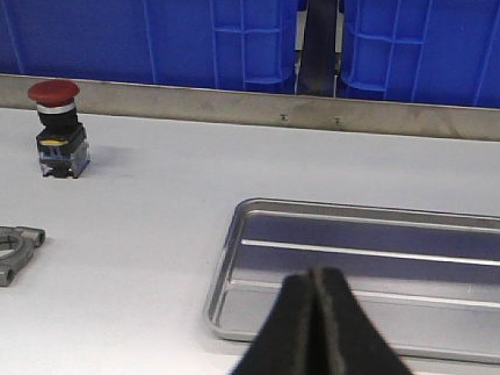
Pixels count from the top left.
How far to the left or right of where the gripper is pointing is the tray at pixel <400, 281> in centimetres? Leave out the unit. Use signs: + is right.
6.2
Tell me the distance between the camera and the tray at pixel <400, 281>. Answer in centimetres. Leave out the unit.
38.1
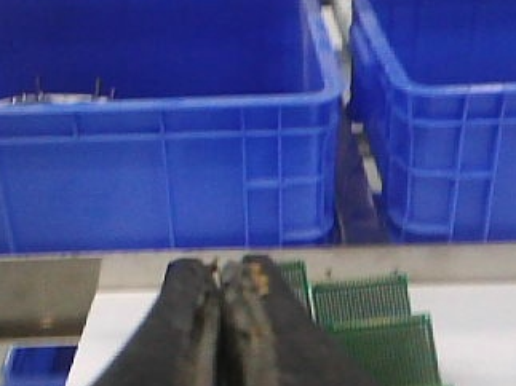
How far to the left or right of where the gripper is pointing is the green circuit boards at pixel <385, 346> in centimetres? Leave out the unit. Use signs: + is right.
9.9
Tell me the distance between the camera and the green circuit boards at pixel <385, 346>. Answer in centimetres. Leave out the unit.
44.6
